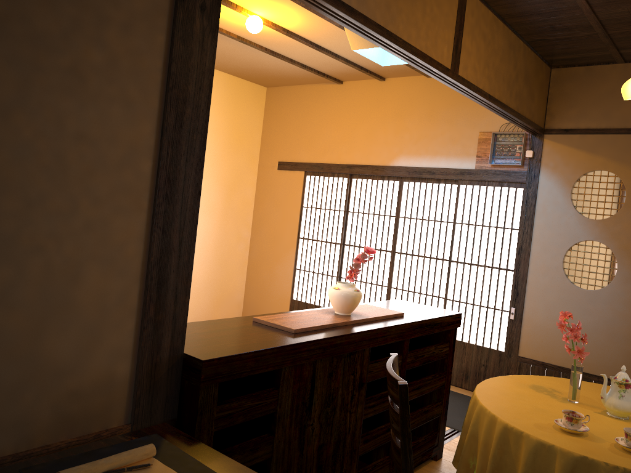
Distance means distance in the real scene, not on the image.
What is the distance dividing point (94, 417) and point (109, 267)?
48 centimetres

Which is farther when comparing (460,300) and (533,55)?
(460,300)

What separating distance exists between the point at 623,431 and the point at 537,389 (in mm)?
552

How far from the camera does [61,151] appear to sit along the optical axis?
5.13 feet

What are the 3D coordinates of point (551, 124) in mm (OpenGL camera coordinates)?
(2100, 859, -4855)

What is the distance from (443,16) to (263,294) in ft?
14.8

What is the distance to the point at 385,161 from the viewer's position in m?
5.91

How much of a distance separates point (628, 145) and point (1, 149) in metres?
4.56

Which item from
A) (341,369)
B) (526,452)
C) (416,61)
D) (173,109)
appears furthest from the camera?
(416,61)

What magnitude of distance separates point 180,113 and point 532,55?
360 centimetres

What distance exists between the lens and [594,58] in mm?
4531

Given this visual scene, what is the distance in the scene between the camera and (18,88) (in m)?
1.46

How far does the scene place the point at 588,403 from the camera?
2.84 metres

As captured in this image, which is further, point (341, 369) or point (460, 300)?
point (460, 300)

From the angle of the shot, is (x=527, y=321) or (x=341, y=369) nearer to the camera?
(x=341, y=369)

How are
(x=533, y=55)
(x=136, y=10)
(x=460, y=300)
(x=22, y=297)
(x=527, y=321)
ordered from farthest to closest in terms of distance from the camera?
(x=460, y=300), (x=527, y=321), (x=533, y=55), (x=136, y=10), (x=22, y=297)

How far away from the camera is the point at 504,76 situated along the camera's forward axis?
4059 millimetres

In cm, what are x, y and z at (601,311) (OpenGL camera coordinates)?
(237, -75, -453)

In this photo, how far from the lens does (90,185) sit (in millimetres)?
1641

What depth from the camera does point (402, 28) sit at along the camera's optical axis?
2900 mm

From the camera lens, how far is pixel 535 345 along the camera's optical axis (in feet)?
15.9

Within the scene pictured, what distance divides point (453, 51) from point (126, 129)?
233cm

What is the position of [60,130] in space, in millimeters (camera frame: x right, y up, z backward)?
(-726, 256, -1556)
